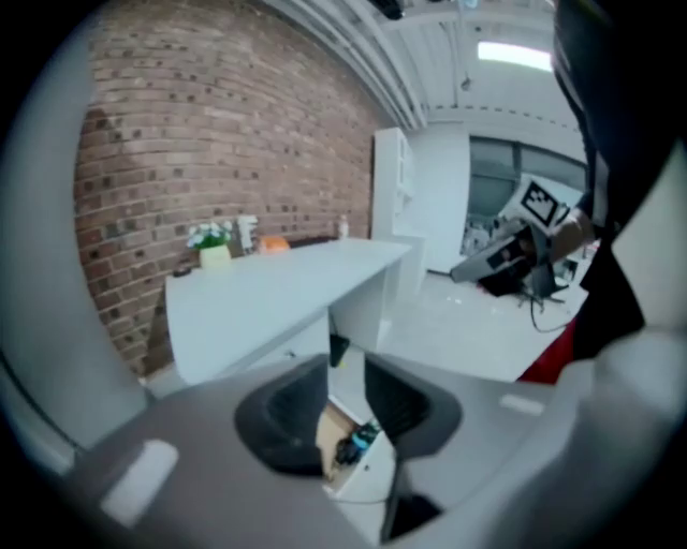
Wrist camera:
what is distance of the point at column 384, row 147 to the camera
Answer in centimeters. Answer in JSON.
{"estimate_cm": 142.3}
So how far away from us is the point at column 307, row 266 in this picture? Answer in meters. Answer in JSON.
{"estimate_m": 0.575}
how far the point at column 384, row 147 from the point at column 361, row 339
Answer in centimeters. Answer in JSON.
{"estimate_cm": 186.4}
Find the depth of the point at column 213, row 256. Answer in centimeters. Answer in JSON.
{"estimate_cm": 53.3}
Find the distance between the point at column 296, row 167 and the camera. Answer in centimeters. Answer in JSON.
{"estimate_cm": 85.6}
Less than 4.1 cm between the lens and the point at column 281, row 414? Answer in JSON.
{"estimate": false}
